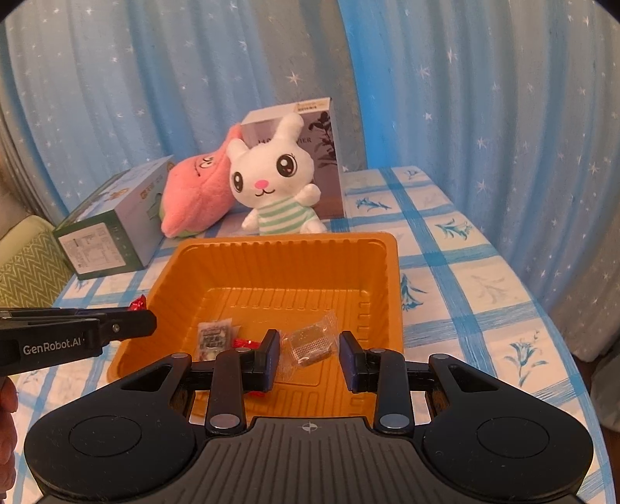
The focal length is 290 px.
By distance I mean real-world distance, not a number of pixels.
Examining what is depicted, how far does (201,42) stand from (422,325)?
2.356 feet

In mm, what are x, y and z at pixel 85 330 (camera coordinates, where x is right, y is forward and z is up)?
(-98, 96, -27)

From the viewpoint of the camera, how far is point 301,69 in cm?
46.0

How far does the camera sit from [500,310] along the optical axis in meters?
0.277

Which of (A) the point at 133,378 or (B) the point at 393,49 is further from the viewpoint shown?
(B) the point at 393,49

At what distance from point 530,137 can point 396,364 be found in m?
0.622

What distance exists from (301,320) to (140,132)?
2.326 ft

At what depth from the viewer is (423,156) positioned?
22.70 inches

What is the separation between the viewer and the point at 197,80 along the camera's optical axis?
547 mm

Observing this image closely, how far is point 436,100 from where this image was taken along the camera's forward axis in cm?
48.3

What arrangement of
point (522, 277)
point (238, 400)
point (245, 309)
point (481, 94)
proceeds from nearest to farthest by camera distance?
point (238, 400) → point (245, 309) → point (481, 94) → point (522, 277)

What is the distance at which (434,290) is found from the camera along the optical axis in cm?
31.9

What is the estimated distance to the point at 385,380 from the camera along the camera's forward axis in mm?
76

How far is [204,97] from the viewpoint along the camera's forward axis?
1.913ft

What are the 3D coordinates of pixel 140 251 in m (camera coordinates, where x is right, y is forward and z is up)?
(-0.296, 0.448, 0.030)

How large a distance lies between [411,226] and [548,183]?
453mm

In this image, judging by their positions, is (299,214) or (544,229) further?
(544,229)

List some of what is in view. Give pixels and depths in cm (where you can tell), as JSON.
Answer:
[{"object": "red sweet", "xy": [244, 342]}, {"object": "clear-wrapped biscuit", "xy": [310, 341]}, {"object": "small printed packet", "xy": [214, 337], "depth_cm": 29.2}, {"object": "table", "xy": [465, 271], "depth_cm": 33.1}]
